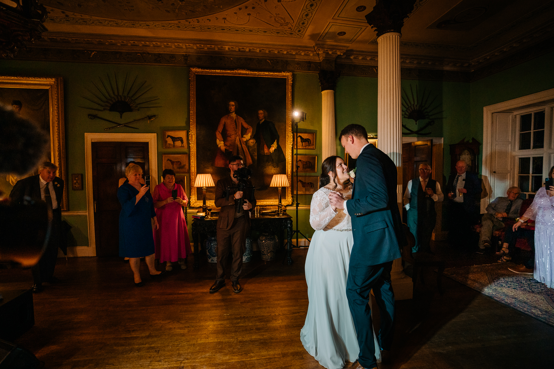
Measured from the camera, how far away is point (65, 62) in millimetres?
5133

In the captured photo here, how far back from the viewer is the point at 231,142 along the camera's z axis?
5539mm

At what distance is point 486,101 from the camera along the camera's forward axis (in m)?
6.11

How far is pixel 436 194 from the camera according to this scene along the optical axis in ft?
15.7

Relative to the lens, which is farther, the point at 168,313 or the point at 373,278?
the point at 168,313

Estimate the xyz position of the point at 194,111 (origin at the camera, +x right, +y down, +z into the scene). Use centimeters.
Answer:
(-171, -150, 543)

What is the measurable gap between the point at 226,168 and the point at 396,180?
4.12 meters

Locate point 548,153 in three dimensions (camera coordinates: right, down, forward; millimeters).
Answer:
(5391, -610, 5211)

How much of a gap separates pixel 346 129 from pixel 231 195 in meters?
1.83

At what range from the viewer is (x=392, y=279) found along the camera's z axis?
330cm

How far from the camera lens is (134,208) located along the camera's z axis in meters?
3.55

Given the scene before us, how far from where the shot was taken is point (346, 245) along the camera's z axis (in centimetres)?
213

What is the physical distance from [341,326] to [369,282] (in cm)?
47

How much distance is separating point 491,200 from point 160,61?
801 cm

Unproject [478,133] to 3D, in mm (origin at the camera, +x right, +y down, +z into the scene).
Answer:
(4836, -1213, 6285)

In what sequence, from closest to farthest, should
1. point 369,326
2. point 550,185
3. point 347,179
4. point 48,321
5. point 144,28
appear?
point 369,326, point 347,179, point 48,321, point 550,185, point 144,28

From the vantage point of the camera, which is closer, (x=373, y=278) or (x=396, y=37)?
(x=373, y=278)

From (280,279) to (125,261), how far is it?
3.08 metres

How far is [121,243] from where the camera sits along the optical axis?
144 inches

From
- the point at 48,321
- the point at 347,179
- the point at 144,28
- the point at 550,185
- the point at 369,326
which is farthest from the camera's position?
the point at 144,28

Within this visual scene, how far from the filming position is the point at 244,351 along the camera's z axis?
2311 millimetres

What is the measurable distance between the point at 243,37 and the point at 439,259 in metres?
5.12

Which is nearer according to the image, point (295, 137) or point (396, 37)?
point (396, 37)
